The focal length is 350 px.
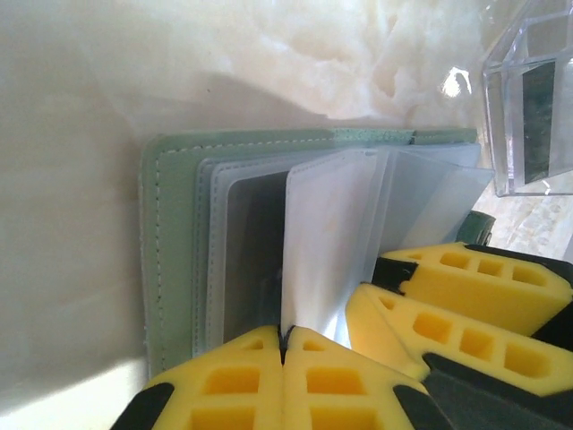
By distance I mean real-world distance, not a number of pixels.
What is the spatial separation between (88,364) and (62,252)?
30 mm

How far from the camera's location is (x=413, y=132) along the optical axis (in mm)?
138

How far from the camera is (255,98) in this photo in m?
0.087

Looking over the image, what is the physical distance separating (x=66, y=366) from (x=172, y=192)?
4.6cm

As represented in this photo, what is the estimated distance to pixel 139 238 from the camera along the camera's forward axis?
0.260 feet

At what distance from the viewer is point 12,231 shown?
0.208ft

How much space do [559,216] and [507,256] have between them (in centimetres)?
35.1

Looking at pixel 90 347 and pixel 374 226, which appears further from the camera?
pixel 374 226

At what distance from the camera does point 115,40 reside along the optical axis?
0.210 feet

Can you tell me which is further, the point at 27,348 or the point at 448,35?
the point at 448,35

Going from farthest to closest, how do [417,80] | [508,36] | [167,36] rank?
[508,36]
[417,80]
[167,36]

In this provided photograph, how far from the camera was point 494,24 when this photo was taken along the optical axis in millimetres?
153

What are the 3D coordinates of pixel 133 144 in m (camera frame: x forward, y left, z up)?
(0.072, 0.030, 0.015)

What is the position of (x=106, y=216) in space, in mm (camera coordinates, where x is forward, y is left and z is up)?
(73, 36, 0)

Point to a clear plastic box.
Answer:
(531, 107)

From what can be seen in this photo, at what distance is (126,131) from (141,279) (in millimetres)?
35

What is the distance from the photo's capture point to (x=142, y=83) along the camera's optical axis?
0.069 m

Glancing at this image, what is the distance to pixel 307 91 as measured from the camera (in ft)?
0.319

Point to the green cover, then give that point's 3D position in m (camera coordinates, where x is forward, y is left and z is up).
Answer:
[175, 242], at (0.080, 0.024, -0.006)
